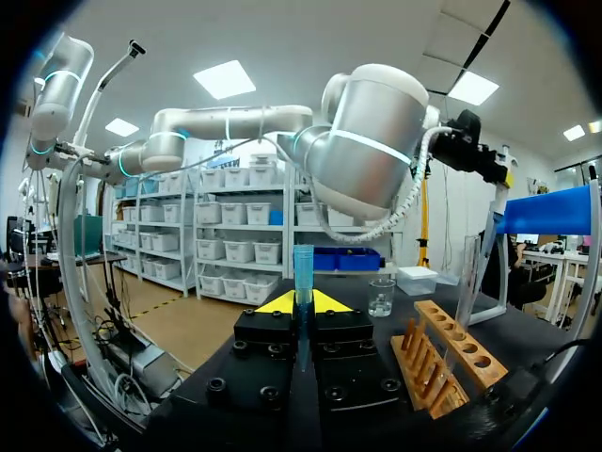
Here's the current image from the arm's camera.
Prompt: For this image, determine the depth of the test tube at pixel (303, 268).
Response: 4 in

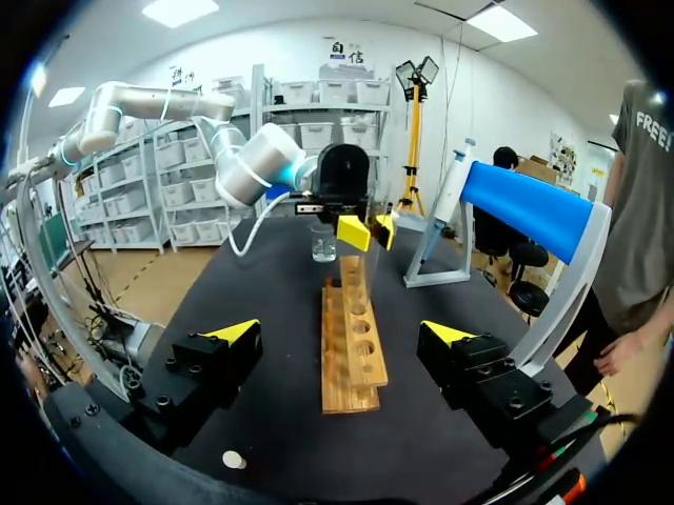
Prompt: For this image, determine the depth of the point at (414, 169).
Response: 72 in

